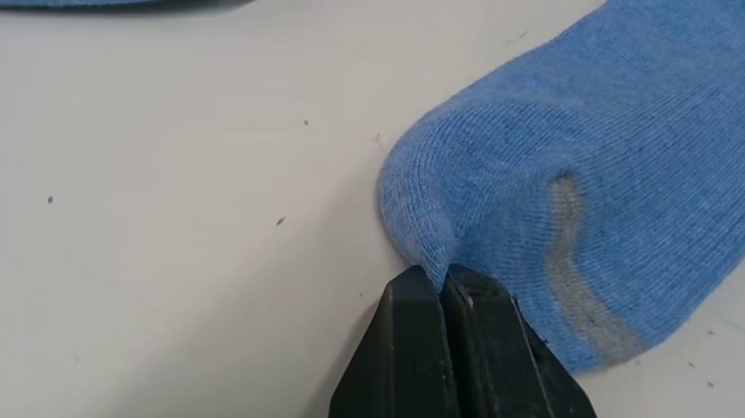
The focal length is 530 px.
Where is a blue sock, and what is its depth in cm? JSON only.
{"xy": [612, 168], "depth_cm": 11.1}
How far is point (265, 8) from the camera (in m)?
0.145
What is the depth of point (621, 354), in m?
0.097
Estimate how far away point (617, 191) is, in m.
0.110
